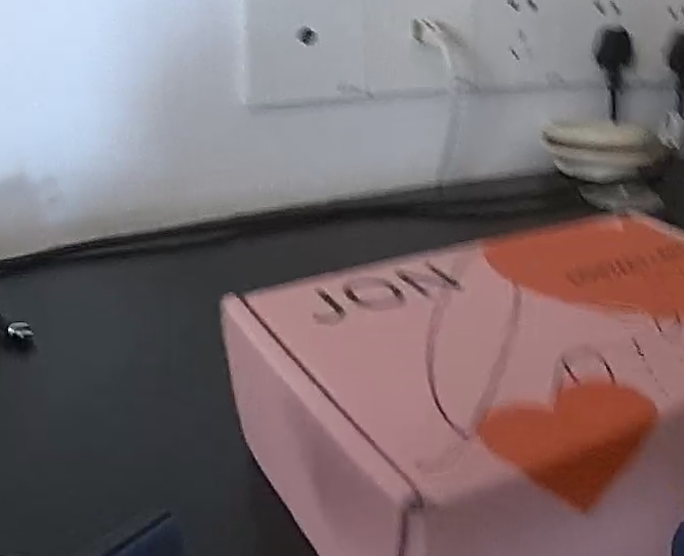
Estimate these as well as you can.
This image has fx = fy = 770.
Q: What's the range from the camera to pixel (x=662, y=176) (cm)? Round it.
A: Approximately 58cm.
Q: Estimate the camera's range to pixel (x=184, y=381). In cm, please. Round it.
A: Approximately 31cm.
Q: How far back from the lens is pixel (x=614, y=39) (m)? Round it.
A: Approximately 0.58m.
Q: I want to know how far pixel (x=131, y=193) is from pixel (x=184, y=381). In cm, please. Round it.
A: Approximately 22cm.
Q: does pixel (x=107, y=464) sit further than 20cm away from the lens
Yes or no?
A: Yes.
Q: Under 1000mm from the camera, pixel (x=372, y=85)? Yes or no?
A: Yes.
